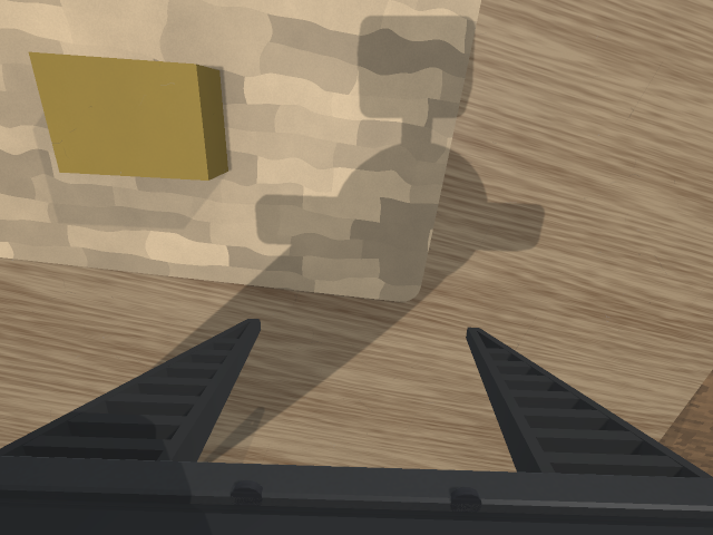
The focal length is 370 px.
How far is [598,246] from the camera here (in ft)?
0.737

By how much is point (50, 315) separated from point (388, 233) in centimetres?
22.0

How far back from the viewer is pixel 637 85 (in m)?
0.190

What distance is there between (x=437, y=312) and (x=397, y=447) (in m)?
0.122

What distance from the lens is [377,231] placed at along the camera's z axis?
0.222 m

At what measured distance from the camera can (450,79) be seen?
0.190 metres

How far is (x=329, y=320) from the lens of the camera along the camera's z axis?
24.7cm

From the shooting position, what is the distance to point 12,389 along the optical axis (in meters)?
0.271

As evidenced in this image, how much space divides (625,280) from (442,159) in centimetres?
14.6

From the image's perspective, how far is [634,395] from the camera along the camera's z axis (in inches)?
10.61

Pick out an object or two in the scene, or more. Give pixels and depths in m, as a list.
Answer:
- block (133,116): 0.172 m

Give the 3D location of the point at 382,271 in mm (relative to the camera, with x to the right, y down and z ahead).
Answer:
(17, 3, 232)

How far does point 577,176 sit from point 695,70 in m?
0.074

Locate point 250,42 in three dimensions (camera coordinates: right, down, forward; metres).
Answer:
(-0.051, -0.109, 0.186)

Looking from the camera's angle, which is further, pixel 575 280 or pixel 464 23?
pixel 575 280

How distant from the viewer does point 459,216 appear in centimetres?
21.9

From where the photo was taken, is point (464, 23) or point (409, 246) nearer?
point (464, 23)
